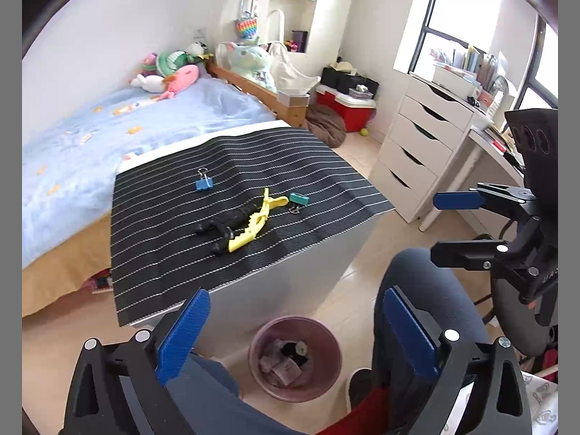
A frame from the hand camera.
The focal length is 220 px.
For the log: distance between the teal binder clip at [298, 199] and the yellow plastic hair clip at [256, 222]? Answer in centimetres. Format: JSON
{"answer_cm": 7.7}

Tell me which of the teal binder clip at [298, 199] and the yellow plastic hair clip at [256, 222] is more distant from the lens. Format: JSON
{"answer": "teal binder clip"}

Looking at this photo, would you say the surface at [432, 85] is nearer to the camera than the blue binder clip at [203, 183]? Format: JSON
{"answer": false}

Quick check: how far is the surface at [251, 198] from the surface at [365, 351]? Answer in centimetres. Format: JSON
{"answer_cm": 63.4}

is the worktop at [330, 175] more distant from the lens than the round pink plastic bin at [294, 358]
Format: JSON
{"answer": false}

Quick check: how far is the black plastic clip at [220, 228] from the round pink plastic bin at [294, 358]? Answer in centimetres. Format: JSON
{"answer_cm": 48.6}

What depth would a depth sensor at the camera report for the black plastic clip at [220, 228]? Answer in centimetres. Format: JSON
{"answer_cm": 25.2}

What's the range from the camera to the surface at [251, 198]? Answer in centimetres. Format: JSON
{"answer_cm": 30.3}

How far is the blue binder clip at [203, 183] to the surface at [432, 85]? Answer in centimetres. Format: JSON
{"answer_cm": 94.9}

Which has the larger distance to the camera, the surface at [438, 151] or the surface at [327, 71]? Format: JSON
{"answer": "surface at [327, 71]"}

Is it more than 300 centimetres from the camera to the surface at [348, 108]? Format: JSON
{"answer": false}

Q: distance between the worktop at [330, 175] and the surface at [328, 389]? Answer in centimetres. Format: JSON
{"answer_cm": 43.9}

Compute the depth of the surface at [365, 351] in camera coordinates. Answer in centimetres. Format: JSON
{"answer_cm": 59.3}

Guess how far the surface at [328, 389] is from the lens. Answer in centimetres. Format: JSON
{"answer_cm": 34.9}

